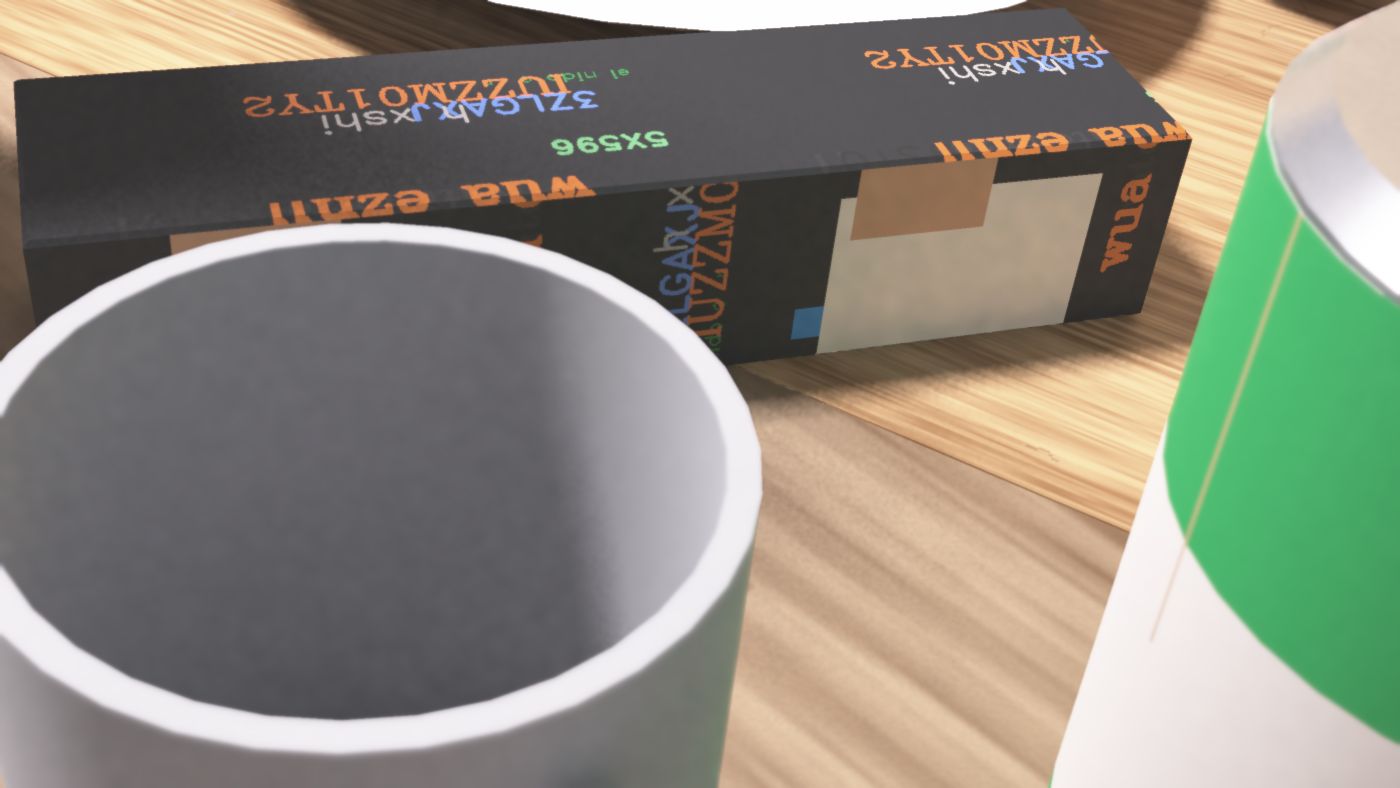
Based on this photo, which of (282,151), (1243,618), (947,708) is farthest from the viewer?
(282,151)

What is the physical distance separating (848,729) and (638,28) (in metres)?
0.195

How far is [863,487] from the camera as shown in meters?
0.276

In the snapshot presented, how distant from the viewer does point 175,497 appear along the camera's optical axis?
0.620 ft

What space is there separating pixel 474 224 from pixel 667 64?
0.175 ft

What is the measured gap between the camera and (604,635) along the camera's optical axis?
0.670 ft

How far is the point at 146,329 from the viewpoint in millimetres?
175

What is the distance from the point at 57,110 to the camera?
10.61 inches

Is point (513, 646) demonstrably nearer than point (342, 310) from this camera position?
No

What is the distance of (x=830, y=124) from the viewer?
28.7 cm

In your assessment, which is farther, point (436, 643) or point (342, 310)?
point (436, 643)

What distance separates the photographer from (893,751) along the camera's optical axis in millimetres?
236

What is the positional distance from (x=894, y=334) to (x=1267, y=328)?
15.1cm

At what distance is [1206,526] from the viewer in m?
0.165

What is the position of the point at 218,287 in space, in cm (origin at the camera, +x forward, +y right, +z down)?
(17.8, -4.7, -1.0)

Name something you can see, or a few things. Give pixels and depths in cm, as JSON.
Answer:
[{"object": "box", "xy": [655, 170], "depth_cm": 27.2}]

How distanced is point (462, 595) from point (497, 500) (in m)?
0.017

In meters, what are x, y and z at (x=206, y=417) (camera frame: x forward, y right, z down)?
(0.186, -0.051, 0.002)
